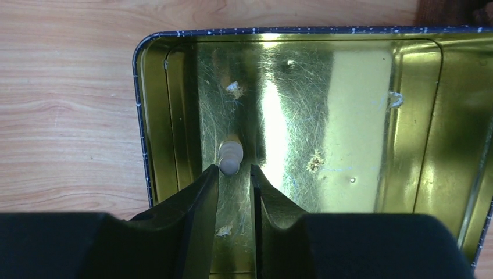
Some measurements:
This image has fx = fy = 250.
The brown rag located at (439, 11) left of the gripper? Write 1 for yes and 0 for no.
0
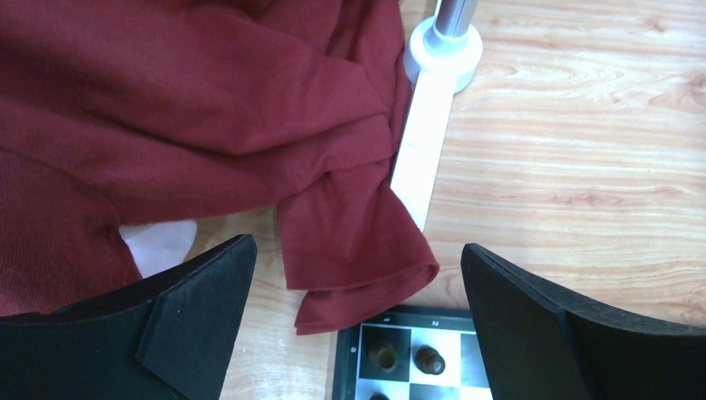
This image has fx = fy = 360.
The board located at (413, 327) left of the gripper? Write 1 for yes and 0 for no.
0
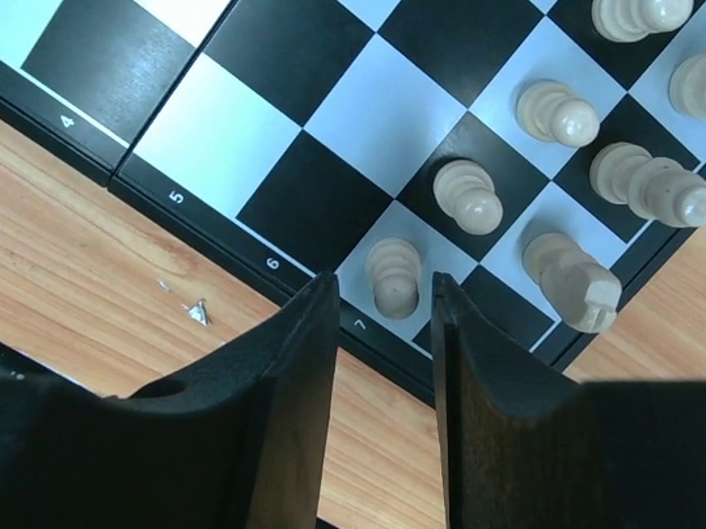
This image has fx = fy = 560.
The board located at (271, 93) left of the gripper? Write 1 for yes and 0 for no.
1
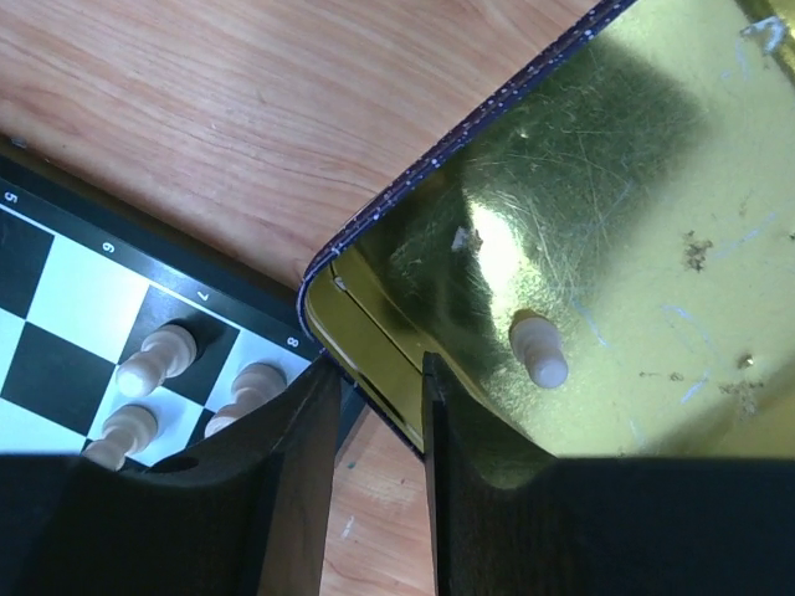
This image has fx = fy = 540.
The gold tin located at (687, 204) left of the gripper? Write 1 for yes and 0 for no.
0
